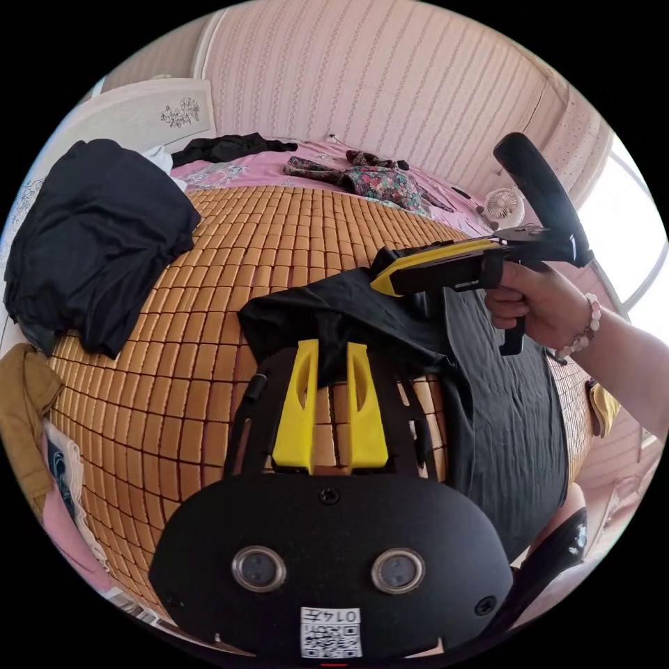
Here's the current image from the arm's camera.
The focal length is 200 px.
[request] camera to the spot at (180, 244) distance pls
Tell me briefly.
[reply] Maybe 24.0 centimeters.
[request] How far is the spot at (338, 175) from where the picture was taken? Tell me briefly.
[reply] 45.5 centimeters or so.
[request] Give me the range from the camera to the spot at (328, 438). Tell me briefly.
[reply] Roughly 18.1 centimeters from the viewpoint.
